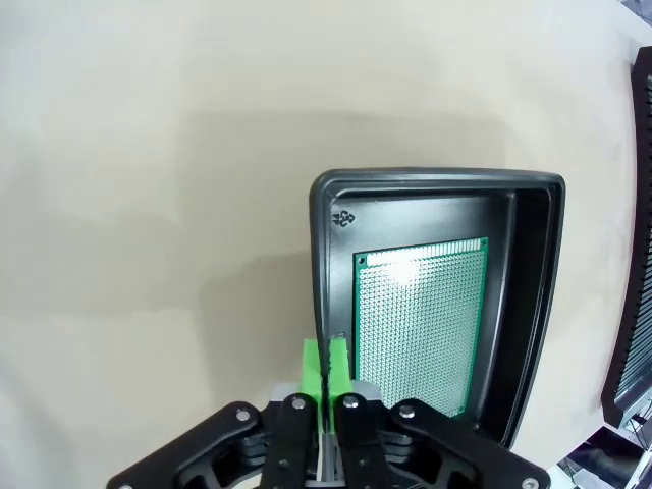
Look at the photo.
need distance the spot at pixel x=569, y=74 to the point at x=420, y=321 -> 26.0 cm
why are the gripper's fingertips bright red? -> they're not red, they're bright green.
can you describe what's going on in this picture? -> a gripper with bright green fingertips is pinching the edge of a black tray on a pale tabletop. a green-edged perforated circuit board lies inside the tray. part of another dark, ridged object shows at the right edge.
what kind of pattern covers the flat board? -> it's covered in a regular grid of small dots or holes.
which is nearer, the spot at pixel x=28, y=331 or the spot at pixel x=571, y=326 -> the spot at pixel x=28, y=331
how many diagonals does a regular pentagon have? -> a regular pentagon has five diagonals.
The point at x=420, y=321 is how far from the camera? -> 17.0 cm
